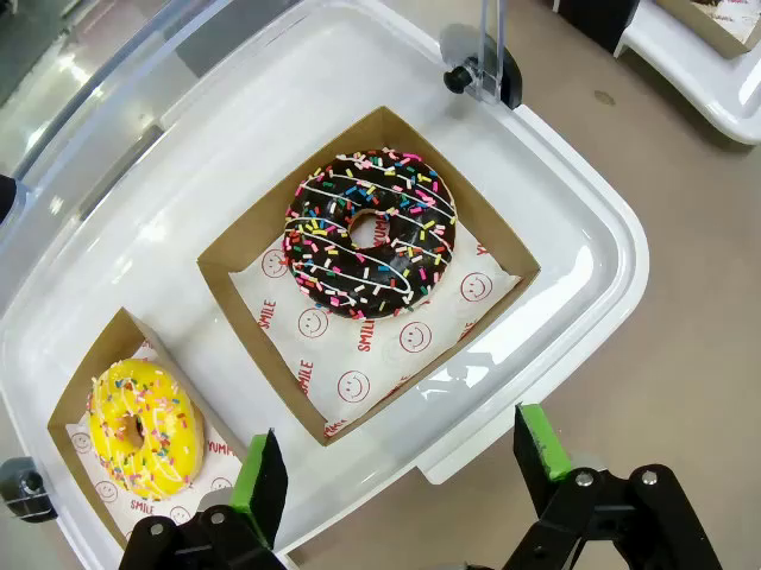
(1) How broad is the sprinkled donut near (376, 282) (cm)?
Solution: approximately 8.9 centimetres
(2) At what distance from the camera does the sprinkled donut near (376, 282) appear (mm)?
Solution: approximately 208 millimetres
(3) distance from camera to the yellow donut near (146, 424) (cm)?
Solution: approximately 22.1 centimetres
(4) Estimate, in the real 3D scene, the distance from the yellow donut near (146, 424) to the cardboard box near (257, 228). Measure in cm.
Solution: approximately 13.6 centimetres
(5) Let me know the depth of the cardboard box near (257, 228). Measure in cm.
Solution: approximately 24.5 centimetres
